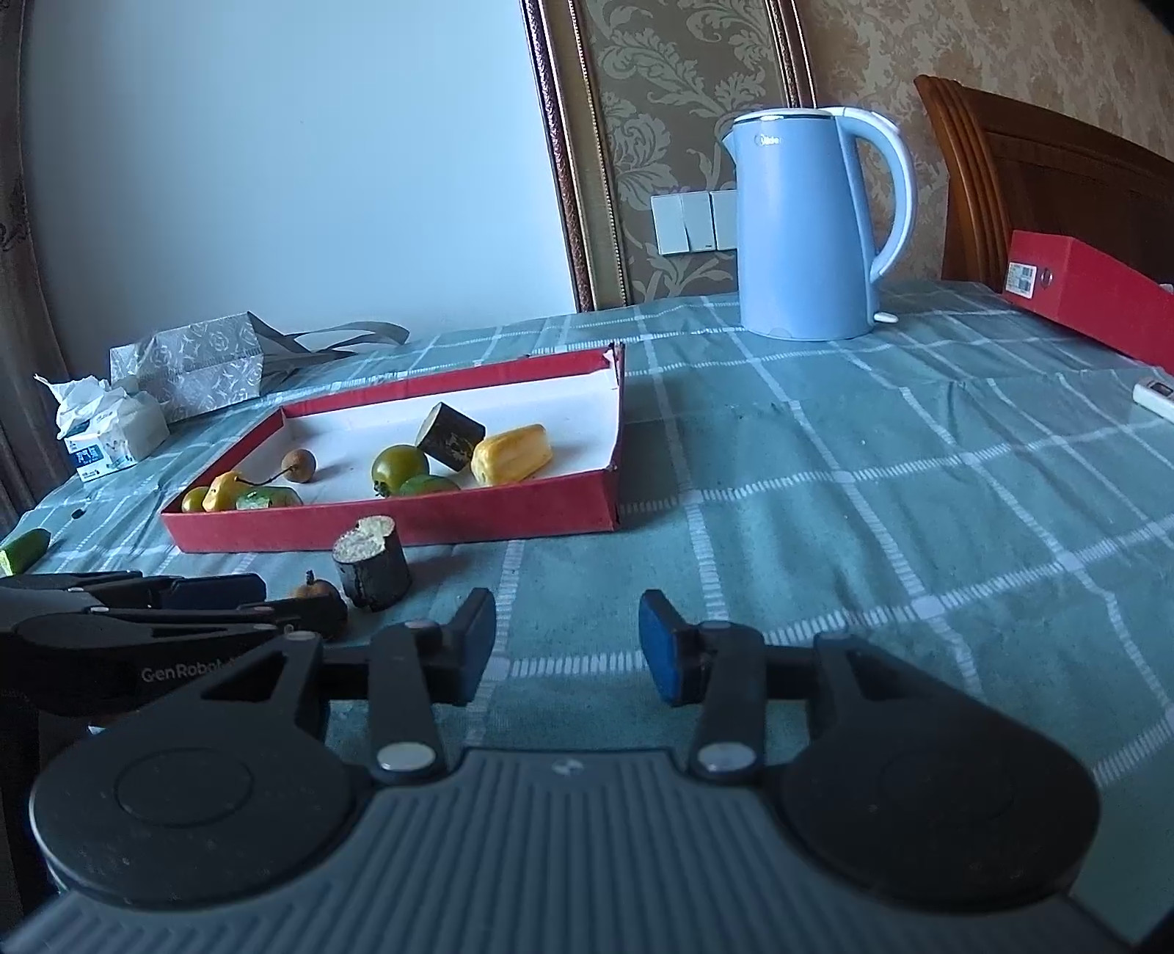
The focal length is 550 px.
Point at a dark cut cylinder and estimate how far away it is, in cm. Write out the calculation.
Location: (450, 435)
Edge pixels: (436, 460), (462, 414)
Span in pixels = √((462 − 436)² + (460 − 414)²) = 53 px
Physical span ≈ 3.3 cm
Depth = focal length × physical span ÷ span in pixels = 550 × 3.3 ÷ 53 = 34.2 cm
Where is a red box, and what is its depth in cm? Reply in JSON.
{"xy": [572, 392], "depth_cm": 42.1}
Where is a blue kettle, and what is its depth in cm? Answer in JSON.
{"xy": [808, 260], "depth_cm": 45.6}
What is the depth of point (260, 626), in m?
0.156
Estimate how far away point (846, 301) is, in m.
0.463
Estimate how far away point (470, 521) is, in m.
0.268
